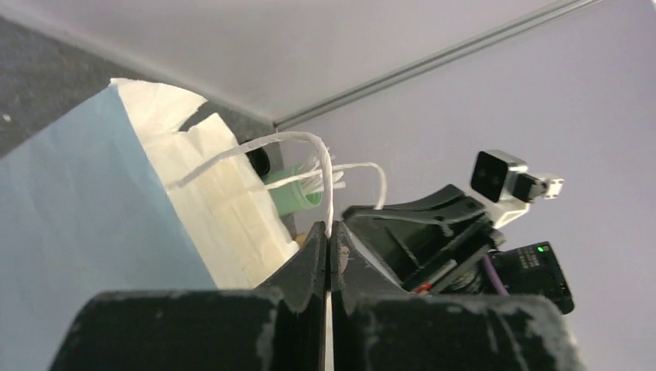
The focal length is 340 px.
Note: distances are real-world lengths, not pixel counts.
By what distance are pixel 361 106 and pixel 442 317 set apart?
3.136 feet

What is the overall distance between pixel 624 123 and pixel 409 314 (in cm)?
91.3

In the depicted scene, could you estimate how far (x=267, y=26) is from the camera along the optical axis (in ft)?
2.06

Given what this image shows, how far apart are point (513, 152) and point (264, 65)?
0.61 m

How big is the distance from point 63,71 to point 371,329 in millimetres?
652

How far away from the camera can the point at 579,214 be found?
0.72 meters

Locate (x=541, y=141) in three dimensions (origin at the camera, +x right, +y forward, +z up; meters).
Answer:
(0.476, 0.758, 0.102)

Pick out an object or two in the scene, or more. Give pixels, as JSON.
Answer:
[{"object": "white twisted-paper handle", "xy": [327, 178]}]

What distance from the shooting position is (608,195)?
2.292ft

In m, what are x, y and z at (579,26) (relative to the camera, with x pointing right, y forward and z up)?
(0.555, 0.748, 0.362)

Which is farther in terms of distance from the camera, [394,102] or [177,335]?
[394,102]

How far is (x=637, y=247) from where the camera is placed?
2.200 ft

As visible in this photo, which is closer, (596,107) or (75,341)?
(75,341)

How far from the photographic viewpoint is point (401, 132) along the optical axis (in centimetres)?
89.7

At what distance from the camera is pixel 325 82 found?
876 mm

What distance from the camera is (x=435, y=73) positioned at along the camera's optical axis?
0.87 meters

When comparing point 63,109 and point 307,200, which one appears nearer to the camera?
point 63,109

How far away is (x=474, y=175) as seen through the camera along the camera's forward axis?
33.5cm
